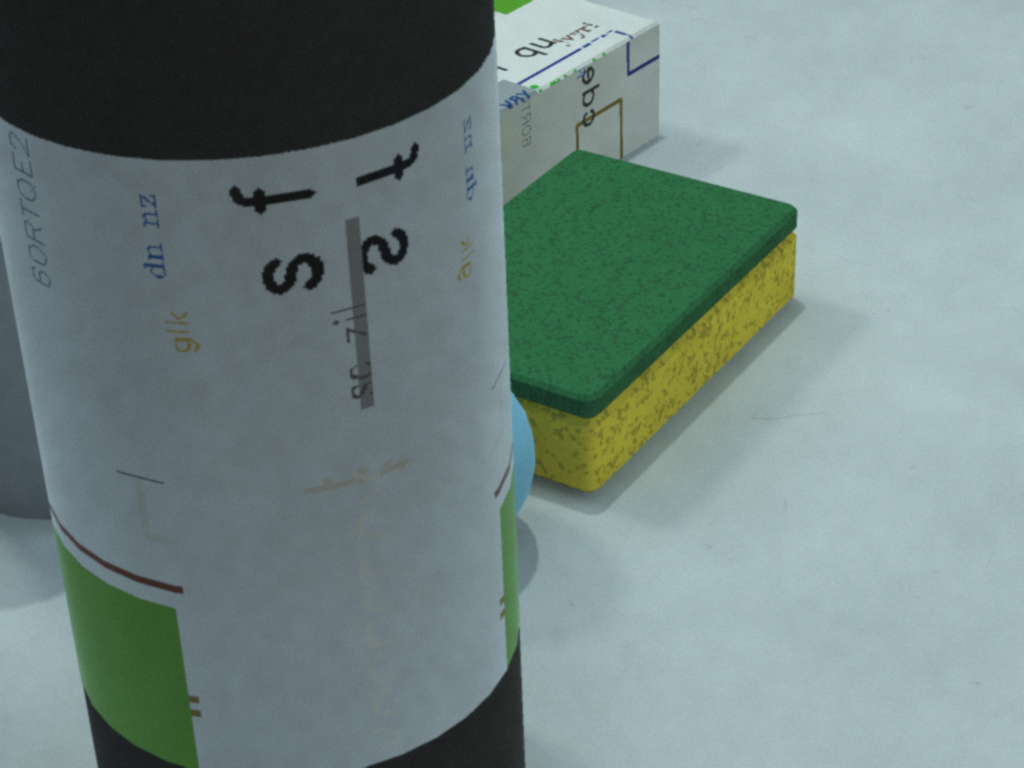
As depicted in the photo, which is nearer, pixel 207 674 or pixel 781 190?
pixel 207 674

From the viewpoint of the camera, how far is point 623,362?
1.573 feet

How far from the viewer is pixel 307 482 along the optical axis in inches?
12.75

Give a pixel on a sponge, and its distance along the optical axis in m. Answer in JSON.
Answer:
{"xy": [630, 302], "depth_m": 0.500}

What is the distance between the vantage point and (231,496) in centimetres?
32.4

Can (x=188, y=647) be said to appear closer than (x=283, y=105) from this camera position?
No

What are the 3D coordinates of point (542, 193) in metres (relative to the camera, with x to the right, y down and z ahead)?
(0.007, -0.046, 0.545)

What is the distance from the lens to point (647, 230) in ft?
1.730

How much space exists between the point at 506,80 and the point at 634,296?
10.0cm

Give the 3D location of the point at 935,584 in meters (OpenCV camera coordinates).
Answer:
(0.086, 0.041, 0.454)

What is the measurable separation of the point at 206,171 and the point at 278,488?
0.171ft

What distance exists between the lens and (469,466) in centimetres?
34.2

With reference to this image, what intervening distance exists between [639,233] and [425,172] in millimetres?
221

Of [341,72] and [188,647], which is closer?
[341,72]

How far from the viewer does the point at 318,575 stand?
333mm

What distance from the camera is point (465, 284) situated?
326 mm

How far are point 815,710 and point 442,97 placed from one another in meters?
0.168

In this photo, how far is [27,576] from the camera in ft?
1.529
